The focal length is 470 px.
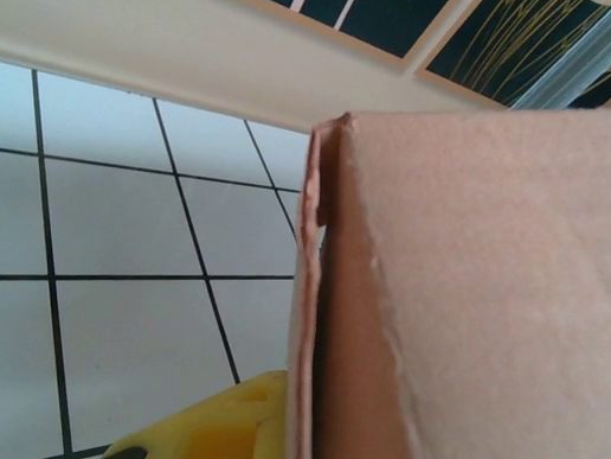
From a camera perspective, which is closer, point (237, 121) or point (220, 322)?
point (220, 322)

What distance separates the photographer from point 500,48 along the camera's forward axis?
1.980 feet

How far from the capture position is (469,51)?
1.924 ft

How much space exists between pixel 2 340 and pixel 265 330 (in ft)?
0.522

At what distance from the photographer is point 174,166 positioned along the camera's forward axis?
0.385 m

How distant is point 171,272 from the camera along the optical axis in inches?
12.39

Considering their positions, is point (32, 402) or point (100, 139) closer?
point (32, 402)

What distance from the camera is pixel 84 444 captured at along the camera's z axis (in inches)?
8.70

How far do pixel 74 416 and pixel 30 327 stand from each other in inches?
2.08

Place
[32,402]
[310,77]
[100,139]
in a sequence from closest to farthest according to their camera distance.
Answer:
[32,402] → [100,139] → [310,77]

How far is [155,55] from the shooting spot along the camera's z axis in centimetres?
43.2

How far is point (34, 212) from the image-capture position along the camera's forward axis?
28.5 centimetres

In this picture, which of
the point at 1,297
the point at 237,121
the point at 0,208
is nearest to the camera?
the point at 1,297

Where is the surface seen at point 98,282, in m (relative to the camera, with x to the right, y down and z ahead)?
(-0.125, 0.032, 0.280)

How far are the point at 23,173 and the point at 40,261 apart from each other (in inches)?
2.75

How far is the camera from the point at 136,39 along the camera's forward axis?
41.5 centimetres

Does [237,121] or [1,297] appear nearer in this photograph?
[1,297]

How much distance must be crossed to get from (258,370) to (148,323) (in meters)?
0.077

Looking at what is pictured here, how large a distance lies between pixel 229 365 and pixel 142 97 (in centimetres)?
26.1

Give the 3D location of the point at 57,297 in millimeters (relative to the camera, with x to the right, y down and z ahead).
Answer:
(-140, 38, 259)

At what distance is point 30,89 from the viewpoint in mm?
350

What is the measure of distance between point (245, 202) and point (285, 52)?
183 mm

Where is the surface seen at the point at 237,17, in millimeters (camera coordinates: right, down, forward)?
(-64, -199, 435)
